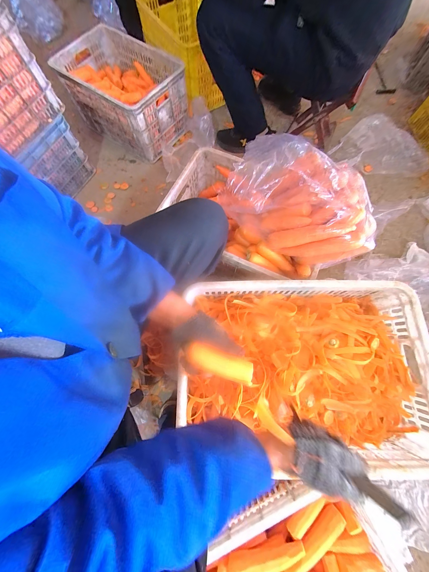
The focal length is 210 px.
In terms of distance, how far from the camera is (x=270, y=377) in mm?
541

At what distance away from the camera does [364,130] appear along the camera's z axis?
0.998 metres

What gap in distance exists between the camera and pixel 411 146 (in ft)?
3.336

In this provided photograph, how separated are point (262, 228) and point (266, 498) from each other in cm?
70.1

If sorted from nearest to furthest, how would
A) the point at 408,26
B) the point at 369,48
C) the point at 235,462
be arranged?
1. the point at 235,462
2. the point at 369,48
3. the point at 408,26

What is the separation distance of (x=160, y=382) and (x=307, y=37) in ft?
4.119

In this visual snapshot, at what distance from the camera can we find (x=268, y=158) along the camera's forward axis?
49.7 centimetres

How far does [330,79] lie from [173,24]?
3.296 ft

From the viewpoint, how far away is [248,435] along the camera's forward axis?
30.5 cm

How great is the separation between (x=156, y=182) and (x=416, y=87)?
1.541 m

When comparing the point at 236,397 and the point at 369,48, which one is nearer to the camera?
the point at 236,397

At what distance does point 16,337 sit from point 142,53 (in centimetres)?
136.6

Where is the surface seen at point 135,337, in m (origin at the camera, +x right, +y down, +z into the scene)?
(-0.124, 0.081, 0.325)

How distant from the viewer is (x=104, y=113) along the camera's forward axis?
3.088 feet

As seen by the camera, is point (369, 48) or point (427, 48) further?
point (427, 48)

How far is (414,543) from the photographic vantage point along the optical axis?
0.653m

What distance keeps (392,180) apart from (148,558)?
4.836 ft

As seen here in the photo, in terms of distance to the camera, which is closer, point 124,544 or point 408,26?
point 124,544

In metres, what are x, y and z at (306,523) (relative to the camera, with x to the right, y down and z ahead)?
(0.218, 0.565, 0.498)

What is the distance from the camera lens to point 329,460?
0.962 feet

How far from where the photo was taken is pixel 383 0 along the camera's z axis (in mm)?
504

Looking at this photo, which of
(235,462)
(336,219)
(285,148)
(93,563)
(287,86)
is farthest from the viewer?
(287,86)

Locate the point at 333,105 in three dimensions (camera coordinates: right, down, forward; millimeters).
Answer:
(496, -755, 865)
